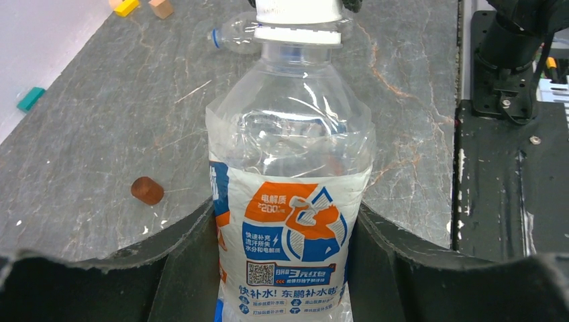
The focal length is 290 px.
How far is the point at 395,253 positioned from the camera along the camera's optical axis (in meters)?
0.07

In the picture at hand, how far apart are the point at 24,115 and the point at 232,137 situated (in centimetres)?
64.4

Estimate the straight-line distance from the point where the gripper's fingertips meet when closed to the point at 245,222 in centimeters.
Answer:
5.2

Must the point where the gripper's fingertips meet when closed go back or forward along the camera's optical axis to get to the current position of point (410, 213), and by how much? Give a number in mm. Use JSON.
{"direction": "forward", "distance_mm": 170}

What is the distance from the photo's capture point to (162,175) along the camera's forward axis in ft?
1.32

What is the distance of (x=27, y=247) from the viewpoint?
15.03 inches

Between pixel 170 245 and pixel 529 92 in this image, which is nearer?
pixel 170 245

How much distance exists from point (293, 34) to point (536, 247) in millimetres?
330

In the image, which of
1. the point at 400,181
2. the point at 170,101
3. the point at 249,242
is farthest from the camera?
the point at 170,101

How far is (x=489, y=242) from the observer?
0.956ft

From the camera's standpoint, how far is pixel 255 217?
0.318 feet

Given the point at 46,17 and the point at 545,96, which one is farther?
the point at 46,17

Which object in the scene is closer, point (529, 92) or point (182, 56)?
point (529, 92)

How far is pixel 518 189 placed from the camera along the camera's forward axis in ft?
1.02

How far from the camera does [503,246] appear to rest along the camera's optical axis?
0.942 feet

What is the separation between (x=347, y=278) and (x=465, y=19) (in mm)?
489

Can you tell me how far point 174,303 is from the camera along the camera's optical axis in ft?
0.24

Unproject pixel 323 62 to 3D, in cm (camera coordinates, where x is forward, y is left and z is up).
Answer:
(9.3, -1.1, 3.2)

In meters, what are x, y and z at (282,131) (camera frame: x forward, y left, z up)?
(0.088, 0.002, 0.009)

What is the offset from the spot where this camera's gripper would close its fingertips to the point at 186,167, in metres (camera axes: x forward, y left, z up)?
(0.252, 0.141, 0.011)

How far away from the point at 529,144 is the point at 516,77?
0.320 feet

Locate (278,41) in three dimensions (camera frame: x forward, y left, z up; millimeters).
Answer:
(89, 3, 37)

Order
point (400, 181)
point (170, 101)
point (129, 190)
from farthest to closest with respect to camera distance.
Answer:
1. point (170, 101)
2. point (129, 190)
3. point (400, 181)

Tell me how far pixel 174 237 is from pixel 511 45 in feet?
1.40

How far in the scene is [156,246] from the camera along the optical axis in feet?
0.26

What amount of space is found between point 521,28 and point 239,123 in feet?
1.28

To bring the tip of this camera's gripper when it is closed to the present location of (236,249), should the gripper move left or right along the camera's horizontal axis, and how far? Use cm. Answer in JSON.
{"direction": "left", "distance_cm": 1.7}
